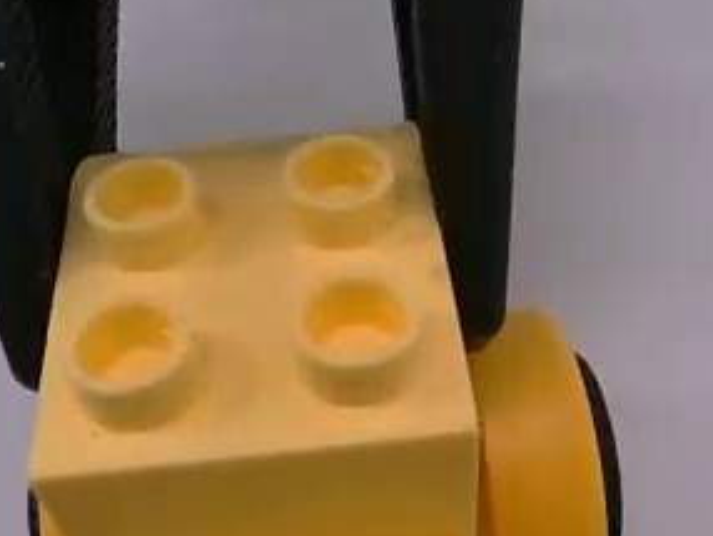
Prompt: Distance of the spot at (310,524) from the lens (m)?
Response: 0.076m

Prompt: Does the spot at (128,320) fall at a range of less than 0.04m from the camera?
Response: no

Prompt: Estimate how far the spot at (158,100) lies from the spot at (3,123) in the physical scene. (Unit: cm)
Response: 11.4cm

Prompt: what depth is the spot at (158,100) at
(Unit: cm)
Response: 19.3cm

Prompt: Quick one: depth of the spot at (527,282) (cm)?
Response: 15.3cm

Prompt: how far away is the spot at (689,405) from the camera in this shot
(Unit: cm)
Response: 13.4cm

